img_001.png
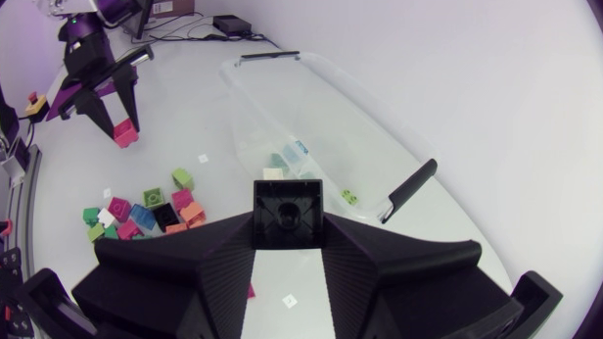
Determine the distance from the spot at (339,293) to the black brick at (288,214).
1.6 inches
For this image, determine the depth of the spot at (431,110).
18.6 inches
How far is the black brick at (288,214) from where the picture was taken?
3.8 inches
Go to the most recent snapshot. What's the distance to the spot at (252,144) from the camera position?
11.9 inches
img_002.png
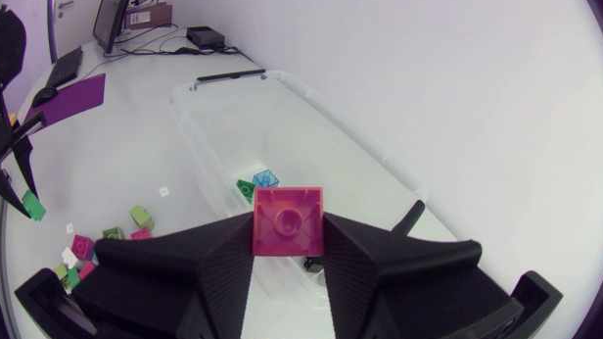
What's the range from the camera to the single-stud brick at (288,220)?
3.8 inches
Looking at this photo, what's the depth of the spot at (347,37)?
19.5 inches
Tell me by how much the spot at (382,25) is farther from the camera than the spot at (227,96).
5.2 inches
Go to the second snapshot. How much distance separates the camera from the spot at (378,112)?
20.4 inches
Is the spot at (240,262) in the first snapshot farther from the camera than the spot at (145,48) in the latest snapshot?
No
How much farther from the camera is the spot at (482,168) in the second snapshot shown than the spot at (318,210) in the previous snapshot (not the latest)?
10.5 inches
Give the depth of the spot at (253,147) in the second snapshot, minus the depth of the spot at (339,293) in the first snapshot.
12.5 inches
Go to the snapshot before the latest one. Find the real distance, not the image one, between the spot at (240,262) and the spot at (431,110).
21.9 inches
